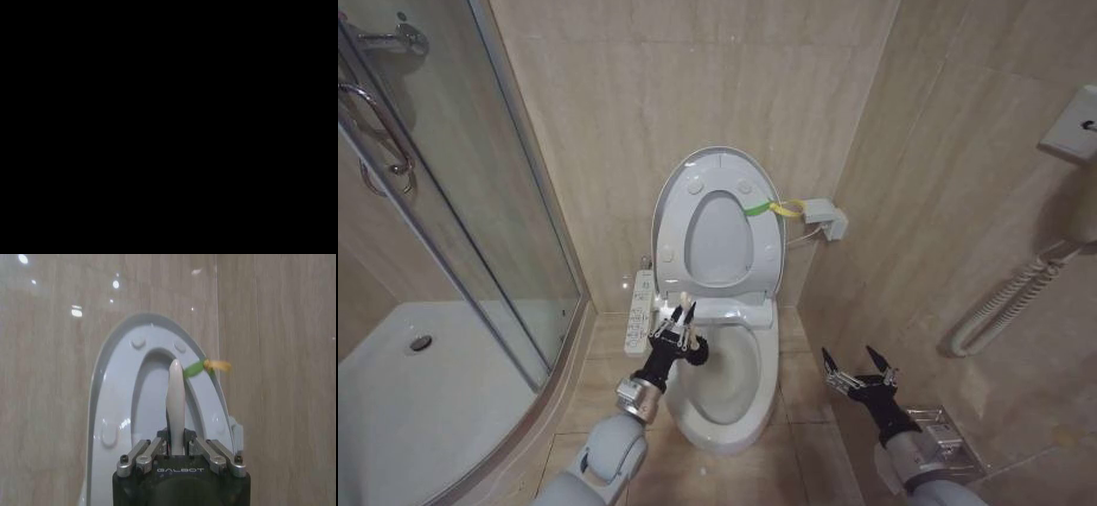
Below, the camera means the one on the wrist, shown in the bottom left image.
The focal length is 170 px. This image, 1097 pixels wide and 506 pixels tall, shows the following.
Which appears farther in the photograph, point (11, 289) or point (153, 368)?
point (11, 289)

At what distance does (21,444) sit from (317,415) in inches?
44.08

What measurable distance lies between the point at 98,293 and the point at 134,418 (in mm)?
537

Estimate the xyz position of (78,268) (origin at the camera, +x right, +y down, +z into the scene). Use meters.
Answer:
(-0.408, -0.369, 0.736)

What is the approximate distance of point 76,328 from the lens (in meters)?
0.713

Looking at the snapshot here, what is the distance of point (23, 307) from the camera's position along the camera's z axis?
2.076 ft

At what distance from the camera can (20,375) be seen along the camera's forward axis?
61.3 centimetres

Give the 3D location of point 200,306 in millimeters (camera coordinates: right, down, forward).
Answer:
(187, -350, 1067)

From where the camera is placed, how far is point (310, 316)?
0.683 meters

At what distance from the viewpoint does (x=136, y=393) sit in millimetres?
476

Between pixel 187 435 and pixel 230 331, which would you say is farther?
pixel 230 331

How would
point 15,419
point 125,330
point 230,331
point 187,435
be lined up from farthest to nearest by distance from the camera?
point 230,331 > point 15,419 > point 125,330 > point 187,435

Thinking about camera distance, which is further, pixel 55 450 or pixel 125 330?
pixel 55 450

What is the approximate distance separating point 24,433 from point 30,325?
11.94 inches

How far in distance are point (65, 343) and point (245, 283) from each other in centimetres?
94.2

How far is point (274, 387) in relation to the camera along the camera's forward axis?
2.692 ft

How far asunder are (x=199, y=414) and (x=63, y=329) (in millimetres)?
602

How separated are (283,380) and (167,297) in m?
0.664

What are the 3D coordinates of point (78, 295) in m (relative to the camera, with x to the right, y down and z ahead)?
(-0.402, -0.278, 0.727)

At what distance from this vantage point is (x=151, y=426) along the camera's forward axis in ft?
1.575

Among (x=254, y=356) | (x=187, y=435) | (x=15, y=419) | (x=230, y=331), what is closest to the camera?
(x=187, y=435)

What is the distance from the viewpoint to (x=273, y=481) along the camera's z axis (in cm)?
82.8

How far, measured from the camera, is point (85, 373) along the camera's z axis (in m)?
0.716
